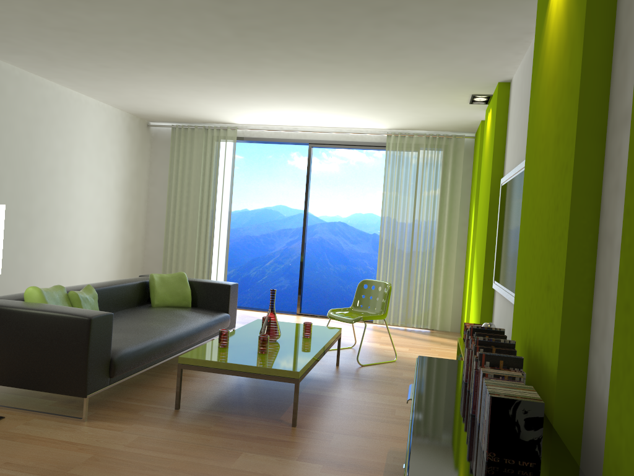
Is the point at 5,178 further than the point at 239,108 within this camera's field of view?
No

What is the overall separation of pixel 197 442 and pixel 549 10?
291 cm

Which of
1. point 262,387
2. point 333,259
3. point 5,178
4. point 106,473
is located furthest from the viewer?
point 333,259

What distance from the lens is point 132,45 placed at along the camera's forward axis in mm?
4533

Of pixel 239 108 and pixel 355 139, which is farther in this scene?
pixel 355 139

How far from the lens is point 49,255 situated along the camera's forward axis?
6.17 m

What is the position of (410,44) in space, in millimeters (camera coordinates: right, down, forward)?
(688, -1420, 4030)

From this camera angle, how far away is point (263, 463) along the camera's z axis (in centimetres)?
286

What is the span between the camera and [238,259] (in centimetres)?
1370

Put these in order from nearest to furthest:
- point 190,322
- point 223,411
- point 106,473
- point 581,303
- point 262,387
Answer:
1. point 581,303
2. point 106,473
3. point 223,411
4. point 262,387
5. point 190,322

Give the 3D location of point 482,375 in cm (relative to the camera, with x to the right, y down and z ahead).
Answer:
(59, 49, 195)

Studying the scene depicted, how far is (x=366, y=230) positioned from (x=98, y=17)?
10307 mm

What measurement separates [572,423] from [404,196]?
5.48m

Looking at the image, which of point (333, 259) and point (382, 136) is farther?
point (333, 259)

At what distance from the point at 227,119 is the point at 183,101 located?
104 cm

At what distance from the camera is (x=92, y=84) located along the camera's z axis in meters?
6.01

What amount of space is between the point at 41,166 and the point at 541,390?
556 cm

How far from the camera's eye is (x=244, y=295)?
13781 millimetres

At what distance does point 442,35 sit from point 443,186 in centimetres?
358

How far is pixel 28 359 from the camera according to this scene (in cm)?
329

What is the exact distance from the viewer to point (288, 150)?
1389 cm

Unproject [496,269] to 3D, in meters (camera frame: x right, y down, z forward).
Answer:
(1.48, 0.26, 4.52)

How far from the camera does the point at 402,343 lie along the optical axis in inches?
249
